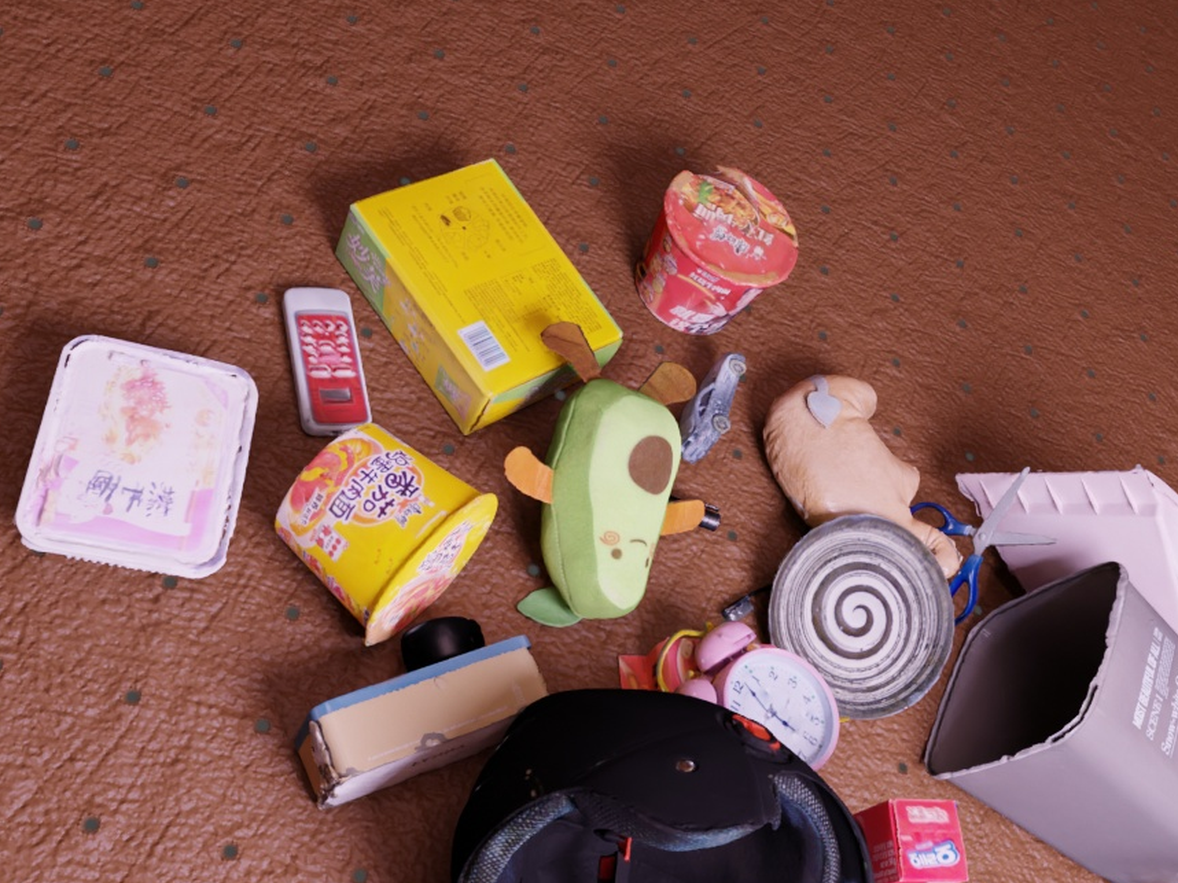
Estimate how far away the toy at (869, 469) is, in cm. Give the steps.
Edge pixels: (838, 374), (949, 577)
Actual size ≈ 21.4 cm
Size in the image = √((949 − 838)² + (577 − 374)²) = 231 px
Focal length ≈ 1260 px
Depth = focal length × actual size / size in the image = 1260 × 21.4 / 231 = 116.7 cm
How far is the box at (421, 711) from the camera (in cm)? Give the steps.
Edge pixels: (301, 765), (541, 674)
Actual size ≈ 18.2 cm
Size in the image = √((541 − 301)² + (765 − 674)²) = 257 px
Depth = focal length × actual size / size in the image = 1260 × 18.2 / 257 = 89.2 cm
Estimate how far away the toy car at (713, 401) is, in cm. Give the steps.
Edge pixels: (746, 361), (681, 455)
Actual size ≈ 10.4 cm
Size in the image = √((746 − 681)² + (455 − 361)²) = 114 px
Depth = focal length × actual size / size in the image = 1260 × 10.4 / 114 = 114.9 cm
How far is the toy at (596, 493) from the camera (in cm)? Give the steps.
Edge pixels: (567, 321), (567, 627)
Actual size ≈ 24.9 cm
Size in the image = 627 − 321 = 306 px
Depth = focal length × actual size / size in the image = 1260 × 24.9 / 306 = 102.5 cm
